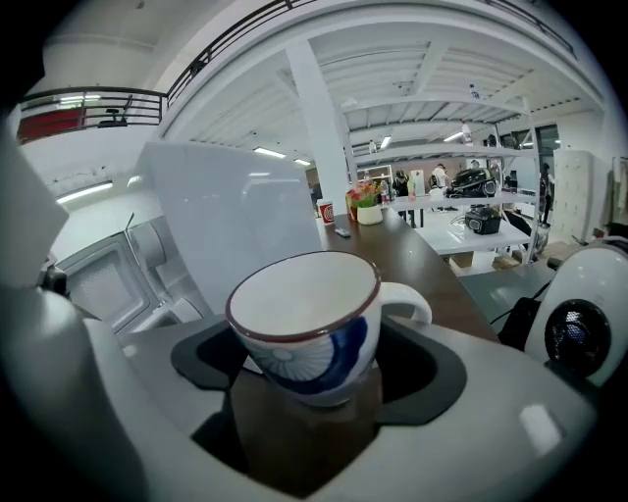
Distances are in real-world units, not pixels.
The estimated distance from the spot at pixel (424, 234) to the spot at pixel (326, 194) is 113 cm.
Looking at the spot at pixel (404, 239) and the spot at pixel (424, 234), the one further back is the spot at pixel (424, 234).
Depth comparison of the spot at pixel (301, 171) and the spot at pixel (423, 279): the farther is the spot at pixel (301, 171).
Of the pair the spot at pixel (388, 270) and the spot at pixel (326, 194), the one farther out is the spot at pixel (326, 194).
